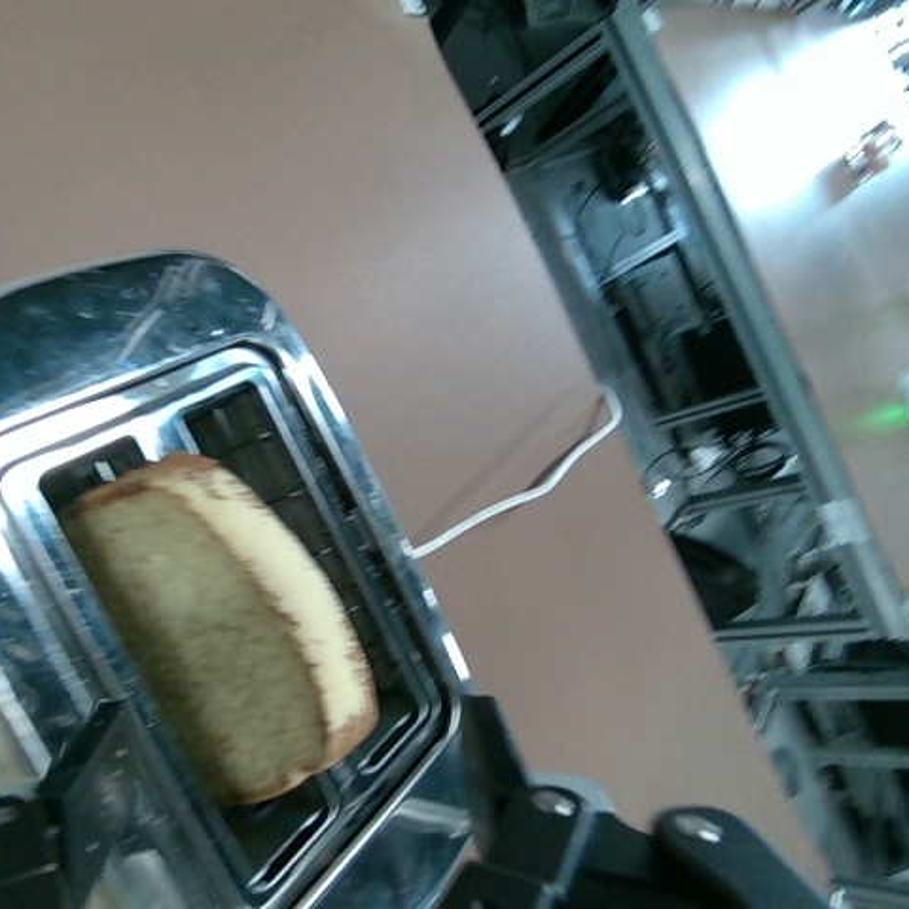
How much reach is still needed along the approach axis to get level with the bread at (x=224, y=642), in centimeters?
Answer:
3.5 cm.
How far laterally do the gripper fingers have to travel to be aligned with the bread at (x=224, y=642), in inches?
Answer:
Left by 0.9 in.
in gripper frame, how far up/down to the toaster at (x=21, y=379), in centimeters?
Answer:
Up by 7.6 cm.
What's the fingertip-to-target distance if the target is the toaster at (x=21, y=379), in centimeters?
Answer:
12.4 cm.
